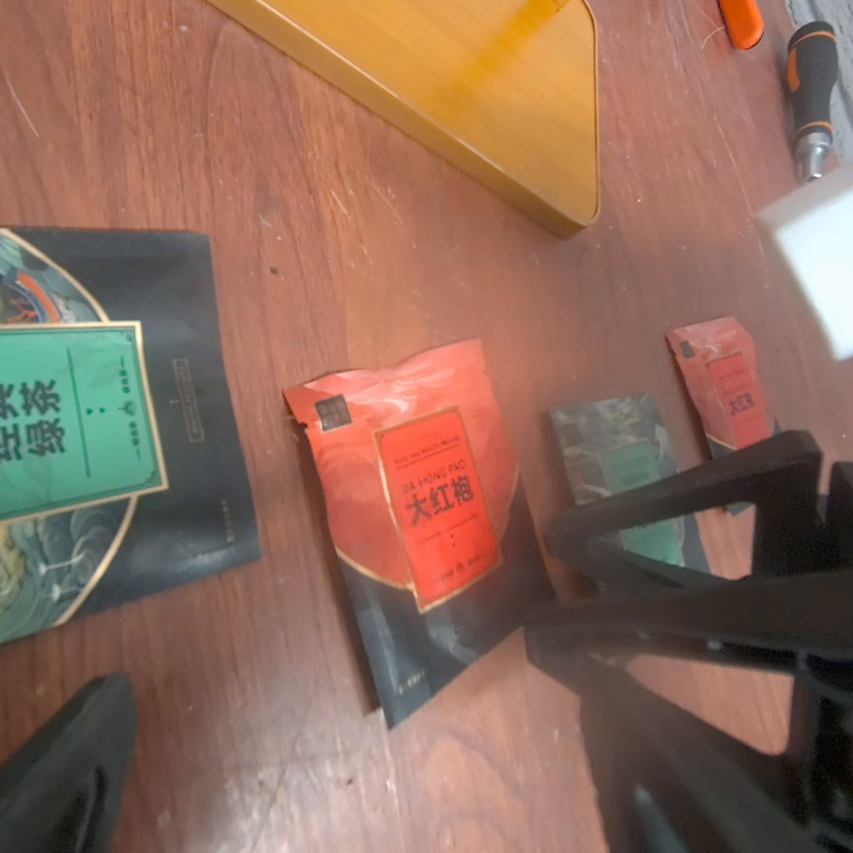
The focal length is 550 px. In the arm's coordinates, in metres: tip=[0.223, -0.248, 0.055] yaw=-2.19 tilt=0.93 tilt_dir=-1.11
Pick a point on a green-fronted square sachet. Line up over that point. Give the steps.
Green-fronted square sachet: pixel (14, 428)
Going straight down, the gripper lands at: (261, 656)
Offset right in the picture ≈ -0.059 m
Offset up in the picture ≈ 0.045 m
Picture right, in the arm's axes = (cos(yaw), sin(yaw)) = (cos(-2.19), sin(-2.19)) = (-0.580, -0.814)
Picture up, in the arm's axes = (-sin(yaw), cos(yaw)) = (0.814, -0.580)
Move = offset right * picture right + offset up * picture up = -0.059 * (-0.580, -0.814) + 0.045 * (0.814, -0.580) = (0.071, 0.022) m
Target = tip + move = (0.223, -0.248) + (0.071, 0.022) = (0.294, -0.226) m
Length of the move = sqrt(0.071^2 + 0.022^2) = 0.074 m
Lined up before moving (within 0.02 m)? 0.074 >= 0.02, so no
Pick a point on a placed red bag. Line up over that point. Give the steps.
Placed red bag: pixel (414, 455)
Going straight down, the gripper lands at: (261, 656)
Offset right in the picture ≈ 0.046 m
Offset up in the picture ≈ 0.050 m
Picture right, in the arm's axes = (cos(yaw), sin(yaw)) = (cos(-2.19), sin(-2.19)) = (-0.580, -0.814)
Picture up, in the arm's axes = (-sin(yaw), cos(yaw)) = (0.814, -0.580)
Move = offset right * picture right + offset up * picture up = 0.046 * (-0.580, -0.814) + 0.050 * (0.814, -0.580) = (0.014, -0.066) m
Target = tip + move = (0.223, -0.248) + (0.014, -0.066) = (0.237, -0.314) m
Length of the move = sqrt(0.014^2 + (-0.066)^2) = 0.067 m
Lined up before moving (within 0.02 m)? 0.067 >= 0.02, so no
